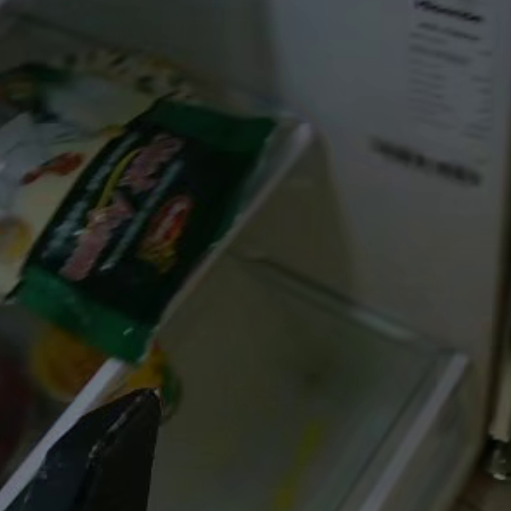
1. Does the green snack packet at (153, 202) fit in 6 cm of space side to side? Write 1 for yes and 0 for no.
0
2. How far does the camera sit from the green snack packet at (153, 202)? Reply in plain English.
The green snack packet at (153, 202) appears at a camera distance of 44.3 cm.
